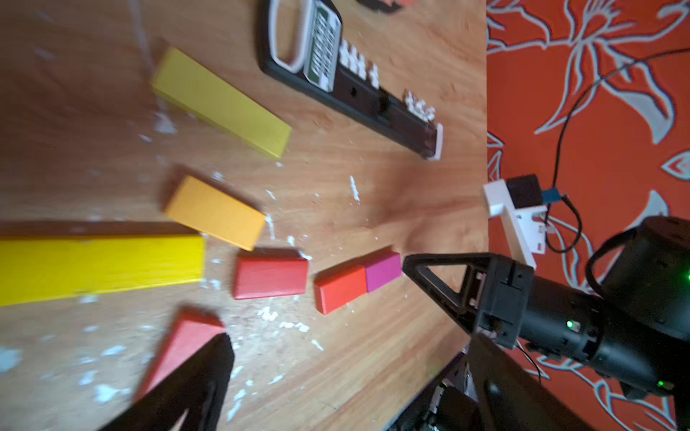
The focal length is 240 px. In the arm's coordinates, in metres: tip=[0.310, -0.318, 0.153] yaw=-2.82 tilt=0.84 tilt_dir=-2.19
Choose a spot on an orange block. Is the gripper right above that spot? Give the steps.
Orange block: at (216, 213)
Where the gripper would land: (245, 277)
Error right in the image ≈ -0.019 m
Error up in the image ≈ 0.046 m
Image right, in the arm's axes = (cos(yaw), sin(yaw)) = (cos(-2.82), sin(-2.82)) = (-0.949, -0.316)
Image up, in the arm's axes = (-sin(yaw), cos(yaw)) = (0.316, -0.949)
Move = error right × image right + error up × image up = -0.019 × (-0.949, -0.316) + 0.046 × (0.316, -0.949) = (0.033, -0.038) m
Target = tip + move = (0.310, -0.318) + (0.033, -0.038) = (0.343, -0.356) m
Length of the move = √(0.033² + (-0.038)²) = 0.050 m
Lined up (within 0.02 m)? 0.050 ≥ 0.02, so no
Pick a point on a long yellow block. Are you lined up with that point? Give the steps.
Long yellow block: at (93, 267)
Where the gripper would land: (245, 277)
Error right in the image ≈ -0.080 m
Error up in the image ≈ 0.020 m
Image right, in the arm's axes = (cos(yaw), sin(yaw)) = (cos(-2.82), sin(-2.82)) = (-0.949, -0.316)
Image up, in the arm's axes = (-sin(yaw), cos(yaw)) = (0.316, -0.949)
Move = error right × image right + error up × image up = -0.080 × (-0.949, -0.316) + 0.020 × (0.316, -0.949) = (0.082, 0.006) m
Target = tip + move = (0.310, -0.318) + (0.082, 0.006) = (0.392, -0.312) m
Length of the move = √(0.082² + 0.006²) = 0.082 m
Lined up (within 0.02 m)? 0.082 ≥ 0.02, so no
